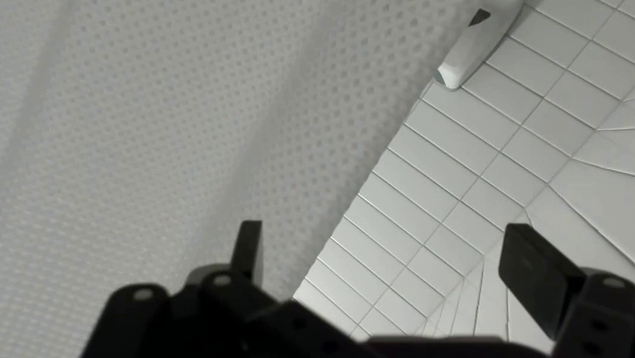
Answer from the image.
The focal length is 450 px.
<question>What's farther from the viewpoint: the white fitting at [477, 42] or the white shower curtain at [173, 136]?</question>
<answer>the white fitting</answer>
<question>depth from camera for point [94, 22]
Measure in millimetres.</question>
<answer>301 millimetres</answer>
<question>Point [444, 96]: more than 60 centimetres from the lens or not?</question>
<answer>yes</answer>
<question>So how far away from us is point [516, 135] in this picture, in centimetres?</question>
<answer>103.6 centimetres</answer>
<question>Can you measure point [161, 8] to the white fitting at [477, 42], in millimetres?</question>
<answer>871 millimetres</answer>
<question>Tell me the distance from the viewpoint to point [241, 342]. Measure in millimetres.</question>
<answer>99 millimetres</answer>
